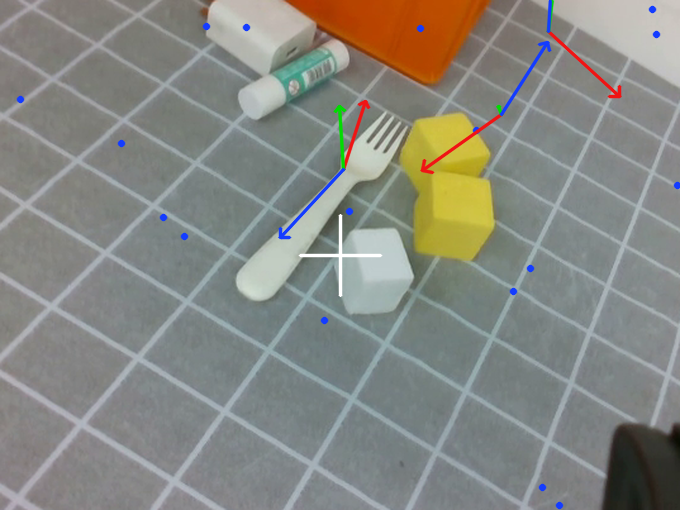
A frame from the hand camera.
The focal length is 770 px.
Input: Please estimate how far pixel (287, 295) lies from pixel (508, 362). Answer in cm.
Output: Approximately 12.4 cm
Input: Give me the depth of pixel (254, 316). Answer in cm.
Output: Approximately 38.6 cm
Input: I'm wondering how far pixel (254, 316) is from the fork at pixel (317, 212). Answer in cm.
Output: Approximately 7.1 cm
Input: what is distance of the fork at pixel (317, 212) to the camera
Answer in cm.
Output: Approximately 42.0 cm
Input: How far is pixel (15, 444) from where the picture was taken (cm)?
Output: Approximately 32.5 cm
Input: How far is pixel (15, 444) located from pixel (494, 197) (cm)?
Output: Approximately 29.9 cm
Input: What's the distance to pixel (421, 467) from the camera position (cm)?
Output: Approximately 36.1 cm
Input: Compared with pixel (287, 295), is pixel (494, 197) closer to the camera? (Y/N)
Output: N
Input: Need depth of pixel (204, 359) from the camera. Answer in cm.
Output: Approximately 36.7 cm
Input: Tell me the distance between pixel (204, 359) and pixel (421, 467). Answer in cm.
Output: Approximately 11.5 cm
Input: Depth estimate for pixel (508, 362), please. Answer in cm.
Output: Approximately 40.8 cm
